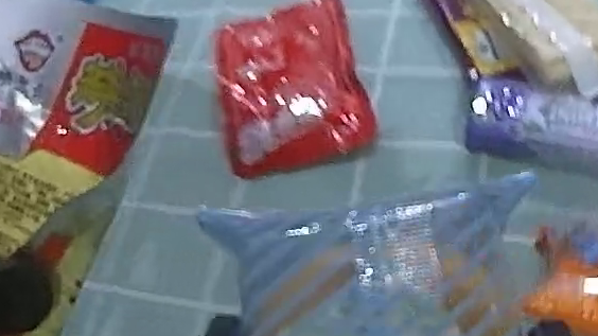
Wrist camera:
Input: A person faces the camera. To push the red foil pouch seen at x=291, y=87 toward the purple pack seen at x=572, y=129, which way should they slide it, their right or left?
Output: Left
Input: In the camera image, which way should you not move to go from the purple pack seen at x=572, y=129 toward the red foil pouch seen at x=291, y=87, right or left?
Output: Right
